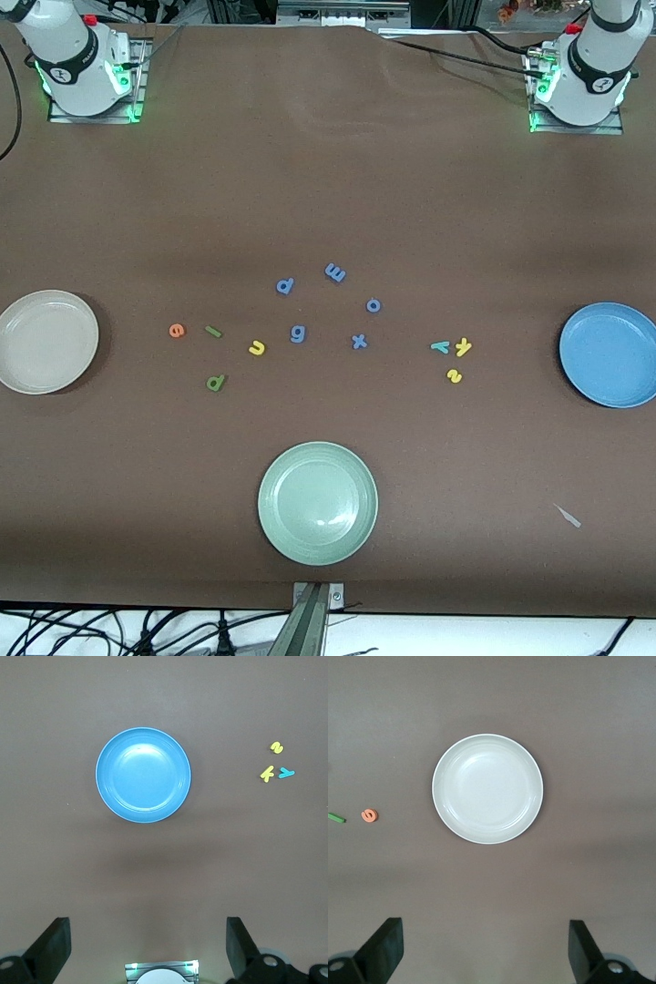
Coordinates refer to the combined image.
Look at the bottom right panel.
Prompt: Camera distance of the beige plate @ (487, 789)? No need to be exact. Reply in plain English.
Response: Around 52 centimeters.

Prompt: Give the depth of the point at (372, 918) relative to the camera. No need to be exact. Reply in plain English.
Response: It's roughly 61 centimeters from the lens.

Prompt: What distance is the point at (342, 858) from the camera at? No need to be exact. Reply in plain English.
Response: About 58 centimeters.

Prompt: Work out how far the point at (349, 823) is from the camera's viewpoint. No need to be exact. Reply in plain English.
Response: About 56 centimeters.

